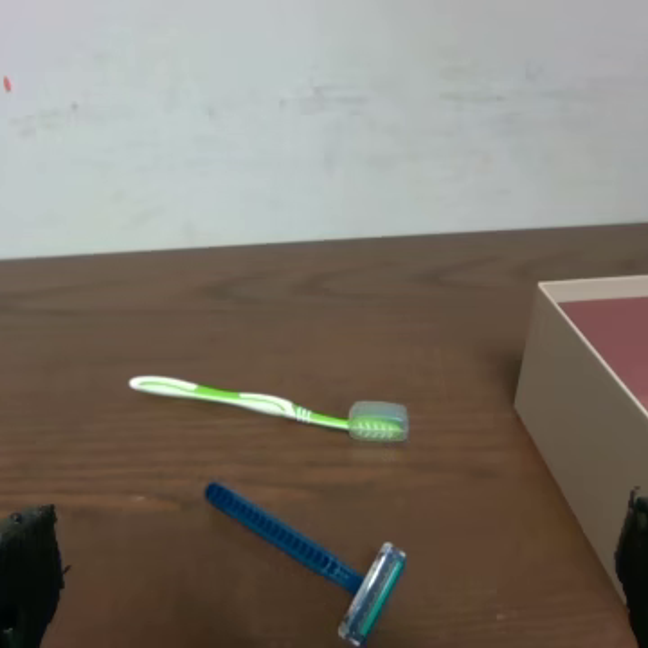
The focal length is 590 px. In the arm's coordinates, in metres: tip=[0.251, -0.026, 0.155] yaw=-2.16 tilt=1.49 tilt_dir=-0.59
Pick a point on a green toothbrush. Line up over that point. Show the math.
Green toothbrush: pixel (378, 420)
Going straight down, the gripper lands: below the image
Error right in the image ≈ 0.033 m
Error up in the image ≈ 0.212 m
Image right, in the arm's axes = (cos(yaw), sin(yaw)) = (cos(-2.16), sin(-2.16)) = (-0.556, -0.831)
Image up, in the arm's axes = (-sin(yaw), cos(yaw)) = (0.831, -0.556)
Move = error right * image right + error up * image up = 0.033 * (-0.556, -0.831) + 0.212 * (0.831, -0.556) = (0.158, -0.145) m
New position = tip + move = (0.251, -0.026) + (0.158, -0.145) = (0.409, -0.171) m
Distance to move = sqrt(0.158^2 + (-0.145)^2) = 0.214 m
Lined up already (within 0.02 m)? 0.214 >= 0.02, so no
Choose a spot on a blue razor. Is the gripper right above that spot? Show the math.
Blue razor: pixel (369, 587)
Going straight down, the gripper lands: below the image
Error right in the image ≈ 0.021 m
Error up in the image ≈ 0.098 m
Image right, in the arm's axes = (cos(yaw), sin(yaw)) = (cos(-2.16), sin(-2.16)) = (-0.556, -0.831)
Image up, in the arm's axes = (-sin(yaw), cos(yaw)) = (0.831, -0.556)
Move = error right * image right + error up * image up = 0.021 * (-0.556, -0.831) + 0.098 * (0.831, -0.556) = (0.070, -0.072) m
New position = tip + move = (0.251, -0.026) + (0.070, -0.072) = (0.321, -0.098) m
Distance to move = sqrt(0.070^2 + (-0.072)^2) = 0.100 m
Lined up (within 0.02 m)? 0.100 >= 0.02, so no
